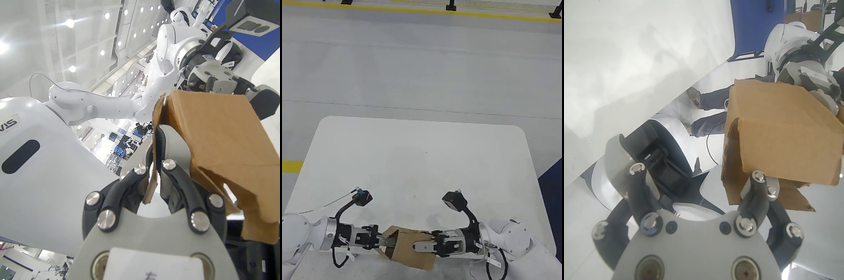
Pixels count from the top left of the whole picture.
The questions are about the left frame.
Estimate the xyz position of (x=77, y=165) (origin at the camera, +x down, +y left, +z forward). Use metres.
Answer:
(0.058, 0.138, 0.301)

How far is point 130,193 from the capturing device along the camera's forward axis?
7.7 cm

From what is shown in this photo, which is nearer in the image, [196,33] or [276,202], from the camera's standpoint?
[276,202]

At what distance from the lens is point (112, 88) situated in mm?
6387

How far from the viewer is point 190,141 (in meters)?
0.10

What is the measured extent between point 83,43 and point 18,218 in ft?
19.07

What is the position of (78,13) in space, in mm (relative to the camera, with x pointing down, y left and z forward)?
(-3841, 1894, 3657)

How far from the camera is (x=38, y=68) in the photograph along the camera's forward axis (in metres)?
3.84

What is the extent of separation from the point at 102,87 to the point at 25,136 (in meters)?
6.69

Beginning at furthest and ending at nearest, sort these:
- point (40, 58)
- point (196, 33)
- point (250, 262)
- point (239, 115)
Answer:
point (40, 58)
point (250, 262)
point (196, 33)
point (239, 115)

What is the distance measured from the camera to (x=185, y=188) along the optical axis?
0.07m

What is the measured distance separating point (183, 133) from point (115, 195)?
72 mm

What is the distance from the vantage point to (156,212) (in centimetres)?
35.1

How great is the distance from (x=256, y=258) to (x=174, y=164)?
738mm

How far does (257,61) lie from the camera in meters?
1.28

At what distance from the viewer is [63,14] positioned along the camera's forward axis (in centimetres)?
339.7

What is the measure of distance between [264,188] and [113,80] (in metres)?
7.02

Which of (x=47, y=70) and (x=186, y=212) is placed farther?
(x=47, y=70)

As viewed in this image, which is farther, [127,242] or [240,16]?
[240,16]

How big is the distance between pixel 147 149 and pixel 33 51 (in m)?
5.11

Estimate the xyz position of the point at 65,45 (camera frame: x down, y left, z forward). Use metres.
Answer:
(-3.046, 2.381, 4.030)

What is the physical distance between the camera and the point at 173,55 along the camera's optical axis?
250 mm

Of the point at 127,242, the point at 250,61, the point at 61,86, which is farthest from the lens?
the point at 250,61
